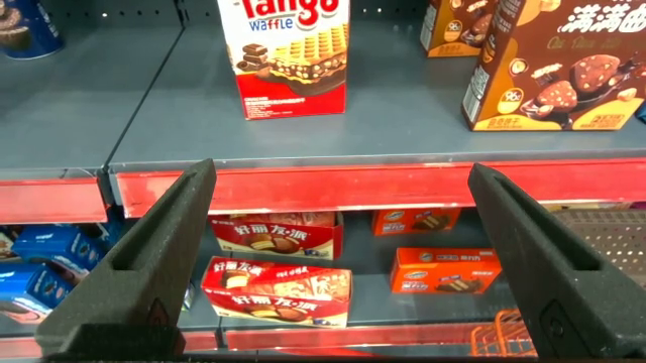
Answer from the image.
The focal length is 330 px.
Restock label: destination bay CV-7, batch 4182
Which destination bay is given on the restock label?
The destination bay is CV-7.
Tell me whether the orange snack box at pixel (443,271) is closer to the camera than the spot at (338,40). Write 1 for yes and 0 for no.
0
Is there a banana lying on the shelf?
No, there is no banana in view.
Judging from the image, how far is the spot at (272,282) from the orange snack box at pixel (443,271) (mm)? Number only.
291
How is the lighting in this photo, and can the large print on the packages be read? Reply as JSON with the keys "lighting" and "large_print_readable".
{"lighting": "bright on the upper shelf, dimmer below", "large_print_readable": true}
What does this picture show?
A gripper with two dark fingers faces store-style shelves with red front edges that hold boxed snacks and some blue packages.
